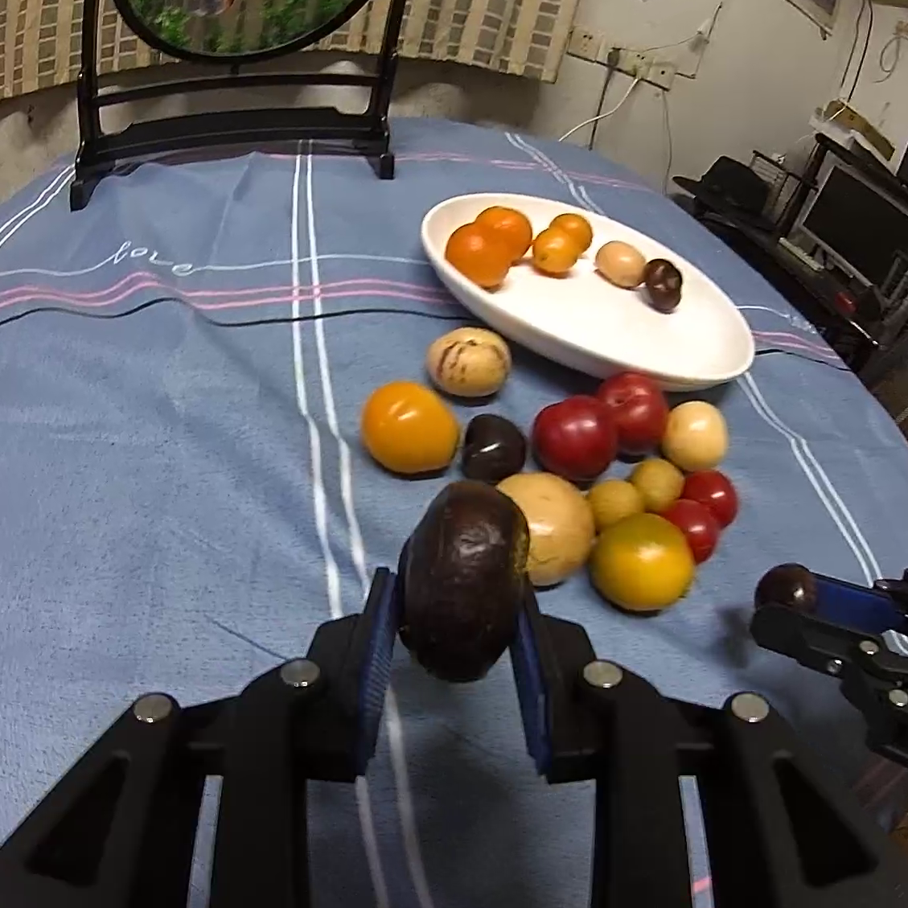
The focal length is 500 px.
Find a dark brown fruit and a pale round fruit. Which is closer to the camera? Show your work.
Dark brown fruit: pixel (464, 555), depth ≈ 9.7 cm
Pale round fruit: pixel (562, 529), depth ≈ 17.1 cm
Depths: 9.7 < 17.1
Closer to the camera: dark brown fruit
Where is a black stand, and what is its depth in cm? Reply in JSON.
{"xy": [366, 130], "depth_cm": 47.0}
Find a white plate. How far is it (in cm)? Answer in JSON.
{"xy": [585, 322], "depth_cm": 31.6}
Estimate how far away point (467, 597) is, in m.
0.094
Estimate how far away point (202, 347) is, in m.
0.223
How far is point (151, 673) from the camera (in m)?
0.131
